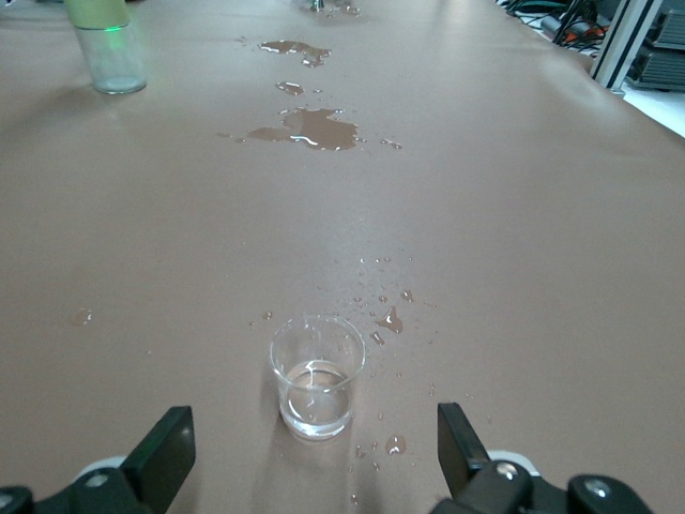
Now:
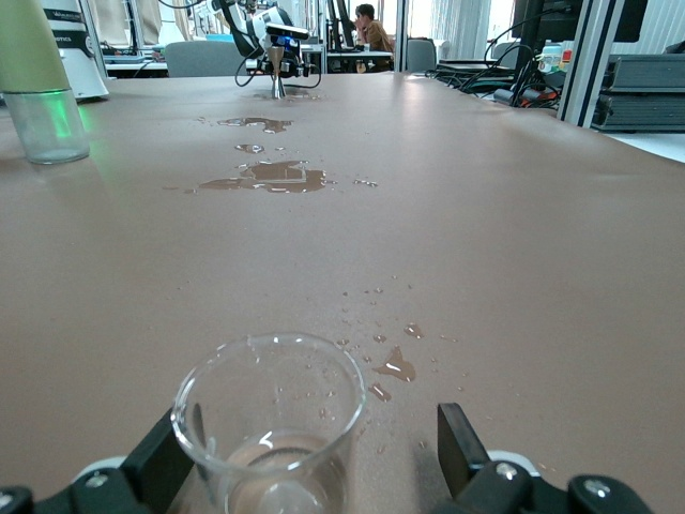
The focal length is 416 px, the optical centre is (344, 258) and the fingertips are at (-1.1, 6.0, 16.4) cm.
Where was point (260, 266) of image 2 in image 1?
[300, 227]
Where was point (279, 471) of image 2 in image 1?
[318, 391]
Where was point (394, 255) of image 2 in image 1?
[405, 227]
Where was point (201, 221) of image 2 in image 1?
[252, 175]
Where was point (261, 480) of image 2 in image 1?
[306, 392]
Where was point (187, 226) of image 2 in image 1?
[241, 181]
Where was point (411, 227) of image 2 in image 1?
[423, 199]
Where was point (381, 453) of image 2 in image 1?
[373, 377]
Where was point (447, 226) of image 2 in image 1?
[454, 201]
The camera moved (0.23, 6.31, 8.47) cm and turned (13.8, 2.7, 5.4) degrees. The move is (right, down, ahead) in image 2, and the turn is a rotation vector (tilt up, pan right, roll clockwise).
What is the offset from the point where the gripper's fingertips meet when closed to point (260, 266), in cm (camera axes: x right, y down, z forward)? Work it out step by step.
Match in image 1: (300, 227)
Lens distortion: small
With the camera's turn undone = (300, 227) rotated by (-13.8, -2.7, -5.4) degrees = (281, 333)
Parallax in y = 333 - 266 = 67 px
Pixels from centre = 333 - 258 = 75 px
Depth = (focal length * move down - pixels from centre * move ahead) / parallax = (416 * 6.31 - 75 * 8.47) / 67 = (2624.96 - 635.25) / 67 = 1989.71 / 67 = 29.7 cm
Right of the camera = (x - centre x) * depth / focal length = (260 - 344) * 29.7 / 416 = -6.0 cm
Down from the camera = (y - centre y) * depth / focal length = (266 - 258) * 29.7 / 416 = 0.6 cm
Offset = (right, down, depth) - fingertips = (-6.0, 0.6, 29.7) - (-1.1, 6.0, 16.4) = (-4.9, -5.4, 13.3) cm
Would the fingertips close on that exact spot? no
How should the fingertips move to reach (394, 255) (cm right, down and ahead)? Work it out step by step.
Match in image 1: (405, 227)
Lens distortion: small
With the camera's turn undone = (405, 227) rotated by (-13.8, -2.7, -5.4) degrees = (387, 323)
Parallax in y = 323 - 255 = 68 px
Pixels from centre = 323 - 258 = 65 px
Depth = (focal length * move down - pixels from centre * move ahead) / parallax = (416 * 6.31 - 65 * 8.47) / 68 = (2624.96 - 550.55) / 68 = 2074.41 / 68 = 30.5 cm
Right of the camera = (x - centre x) * depth / focal length = (394 - 344) * 30.5 / 416 = 3.7 cm
Down from the camera = (y - centre y) * depth / focal length = (255 - 258) * 30.5 / 416 = -0.2 cm
Offset = (right, down, depth) - fingertips = (3.7, -0.2, 30.5) - (-1.1, 6.0, 16.4) = (4.8, -6.2, 14.1) cm
Would the fingertips close on that exact spot? no
